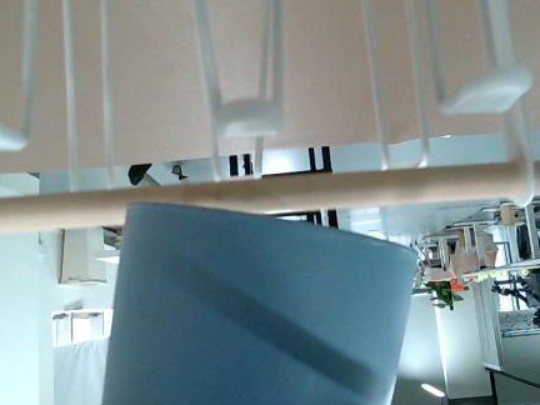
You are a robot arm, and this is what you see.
small light-blue tapered plastic cup pixel: (x=250, y=360)
rounded white pegs pixel: (x=249, y=118)
